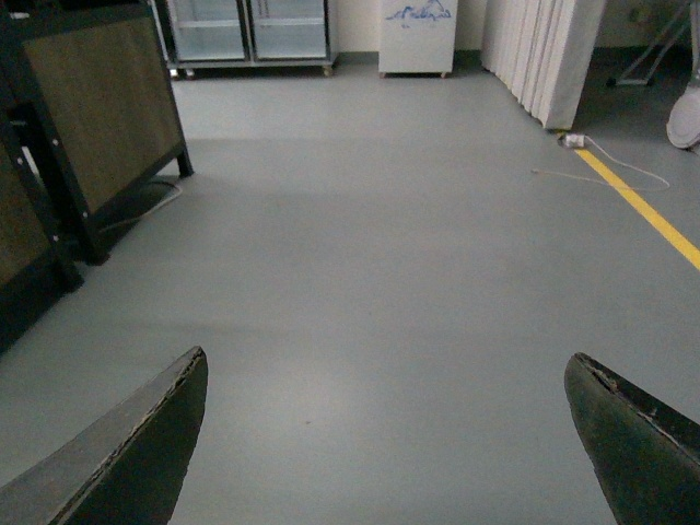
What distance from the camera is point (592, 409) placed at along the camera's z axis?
89 millimetres

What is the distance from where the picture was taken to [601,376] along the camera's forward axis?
0.09 meters

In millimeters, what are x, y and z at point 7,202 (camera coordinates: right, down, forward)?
(-771, -146, 968)

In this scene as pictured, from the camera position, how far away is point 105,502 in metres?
0.06

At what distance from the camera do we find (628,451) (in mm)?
80

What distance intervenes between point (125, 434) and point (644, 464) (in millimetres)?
89

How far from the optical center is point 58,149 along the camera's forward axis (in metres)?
1.09

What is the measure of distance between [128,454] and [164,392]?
1.3cm

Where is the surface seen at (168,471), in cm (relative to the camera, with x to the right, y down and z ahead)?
(-3.4, 3.9, 8.2)

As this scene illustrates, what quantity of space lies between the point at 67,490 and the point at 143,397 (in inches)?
0.80

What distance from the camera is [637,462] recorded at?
3.06 inches

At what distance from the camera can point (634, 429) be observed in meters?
0.08

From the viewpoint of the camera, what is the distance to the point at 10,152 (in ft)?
3.20

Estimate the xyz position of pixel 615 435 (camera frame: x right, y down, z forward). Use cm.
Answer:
(5.1, 3.2, 8.3)

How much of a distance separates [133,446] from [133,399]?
0.01 meters

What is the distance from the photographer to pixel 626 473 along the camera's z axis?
3.17 inches
